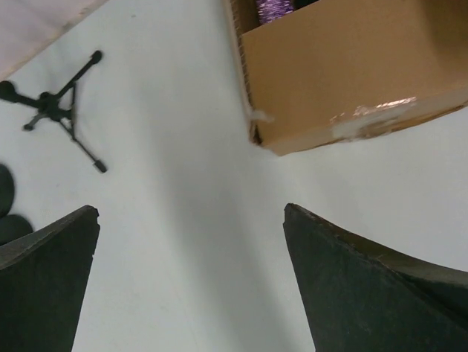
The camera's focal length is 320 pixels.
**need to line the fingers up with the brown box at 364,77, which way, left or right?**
right

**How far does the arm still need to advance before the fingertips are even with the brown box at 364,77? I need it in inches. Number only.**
5.5

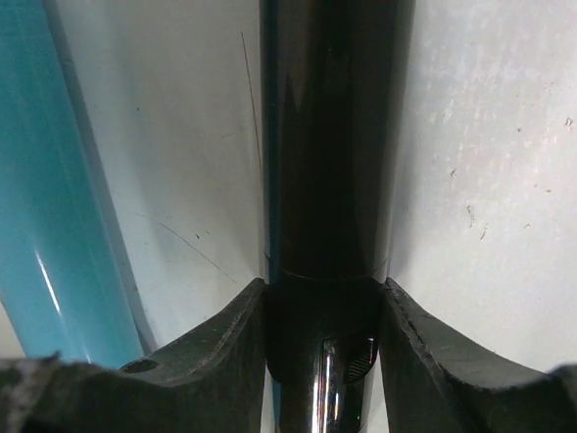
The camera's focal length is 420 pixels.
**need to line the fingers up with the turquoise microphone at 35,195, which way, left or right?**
left

